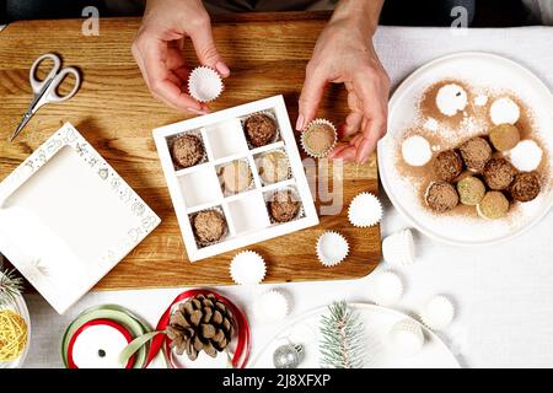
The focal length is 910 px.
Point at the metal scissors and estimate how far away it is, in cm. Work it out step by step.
Position in the image: (47, 87)
Opposite edges: (10, 141), (60, 59)
Size in the image = √((60 - 10)² + (141 - 59)²) = 96 px
True size ≈ 10.8 cm
Distance from the camera = focal length · true size / size in the image = 910 · 10.8 / 96 = 102.4 cm
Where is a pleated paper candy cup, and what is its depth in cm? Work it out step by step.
Position in the image: (406, 338)
Opposite edges: (406, 319), (406, 355)
Size in the image = 355 - 319 = 36 px
True size ≈ 3.9 cm
Distance from the camera = focal length · true size / size in the image = 910 · 3.9 / 36 = 98.6 cm
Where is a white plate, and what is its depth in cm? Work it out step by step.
Position in the image: (374, 340)
Opposite edges: (275, 338), (447, 348)
Size in the image = √((447 - 275)² + (348 - 338)²) = 172 px
True size ≈ 19.3 cm
Distance from the camera = focal length · true size / size in the image = 910 · 19.3 / 172 = 102.1 cm
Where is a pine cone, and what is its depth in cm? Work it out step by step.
Position in the image: (200, 327)
Opposite edges: (170, 339), (231, 313)
Size in the image = √((231 - 170)² + (339 - 313)²) = 66 px
True size ≈ 7.2 cm
Distance from the camera = focal length · true size / size in the image = 910 · 7.2 / 66 = 99.3 cm
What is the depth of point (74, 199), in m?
1.000
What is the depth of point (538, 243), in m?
1.018
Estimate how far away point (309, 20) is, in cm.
101.3
